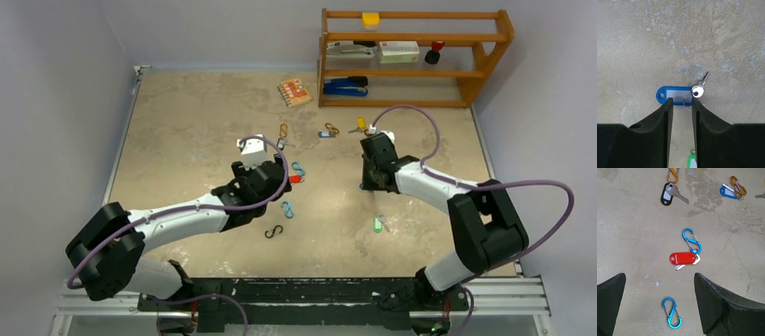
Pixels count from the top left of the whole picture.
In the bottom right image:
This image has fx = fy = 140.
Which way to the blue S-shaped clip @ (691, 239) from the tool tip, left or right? My answer: right.
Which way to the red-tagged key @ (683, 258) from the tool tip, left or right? My answer: right.
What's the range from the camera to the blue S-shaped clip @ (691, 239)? Close to 25.3 centimeters.
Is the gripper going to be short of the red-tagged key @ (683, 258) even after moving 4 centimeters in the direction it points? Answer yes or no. Yes.
